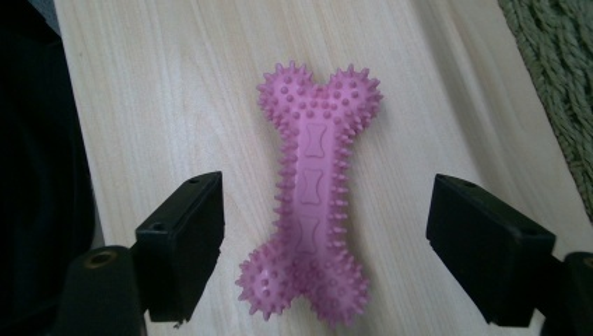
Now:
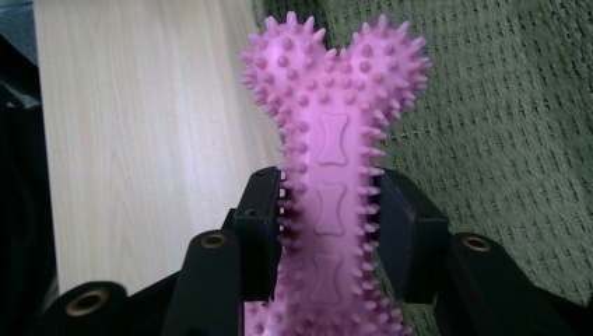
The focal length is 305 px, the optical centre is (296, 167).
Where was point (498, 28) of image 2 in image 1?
out of view
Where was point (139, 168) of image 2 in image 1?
[233, 73]
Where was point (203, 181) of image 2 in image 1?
hidden
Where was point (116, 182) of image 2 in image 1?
[196, 99]
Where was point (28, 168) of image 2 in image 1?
[30, 112]
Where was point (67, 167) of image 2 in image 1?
[106, 82]
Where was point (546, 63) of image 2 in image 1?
out of view
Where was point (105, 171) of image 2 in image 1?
[173, 83]
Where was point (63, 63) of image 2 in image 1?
out of view
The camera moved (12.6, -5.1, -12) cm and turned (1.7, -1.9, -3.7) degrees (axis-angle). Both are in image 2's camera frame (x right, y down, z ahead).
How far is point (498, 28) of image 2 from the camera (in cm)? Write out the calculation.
Match in image 1: out of view, so can't triangulate
Depth by eye ≈ 28.0 cm
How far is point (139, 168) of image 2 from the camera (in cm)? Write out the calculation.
Match in image 1: (233, 73)
Lens distortion: small
Without the rotation = (233, 73) rotated by (-1.7, 1.9, 3.7) degrees = (250, 80)
Disparity in x = 250 − 139 = 111 px
Pixels from centre = 250 − 296 = -46 px
Depth = (focal length × move right − pixels from centre × move ahead) / disparity = (305 × 12.6 − (-46) × (-12)) / 111 = (3843 − 552) / 111 = 3291 / 111 = 29.6 cm
